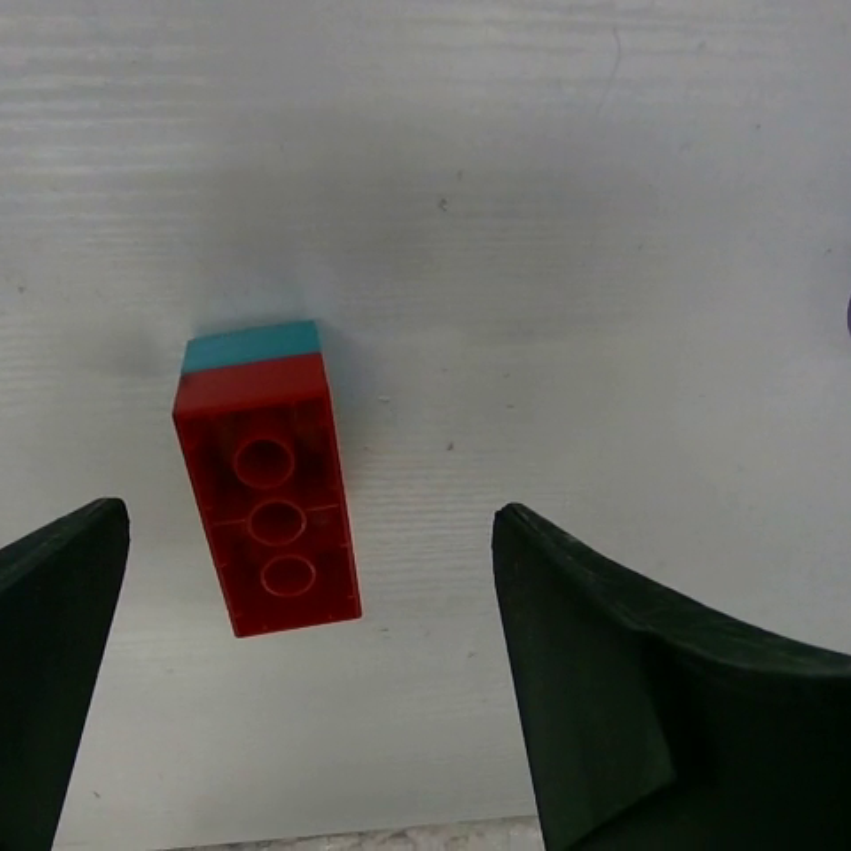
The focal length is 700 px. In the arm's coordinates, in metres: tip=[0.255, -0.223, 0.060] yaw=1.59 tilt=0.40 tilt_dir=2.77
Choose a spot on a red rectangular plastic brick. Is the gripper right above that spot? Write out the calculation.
Red rectangular plastic brick: at (268, 483)
Where the gripper would land: (302, 507)
Offset right in the image ≈ -0.007 m
Offset up in the image ≈ 0.007 m
Image right, in the arm's axes = (cos(yaw), sin(yaw)) = (cos(1.59), sin(1.59)) = (-0.019, 1.000)
Image up, in the arm's axes = (-sin(yaw), cos(yaw)) = (-1.000, -0.019)
Move = offset right * image right + offset up * image up = -0.007 * (-0.019, 1.000) + 0.007 * (-1.000, -0.019) = (-0.007, -0.007) m
New position = tip + move = (0.255, -0.223) + (-0.007, -0.007) = (0.248, -0.230) m
Length of the move = sqrt((-0.007)^2 + (-0.007)^2) = 0.010 m
Lined up (within 0.02 m)? 0.010 < 0.02, so yes
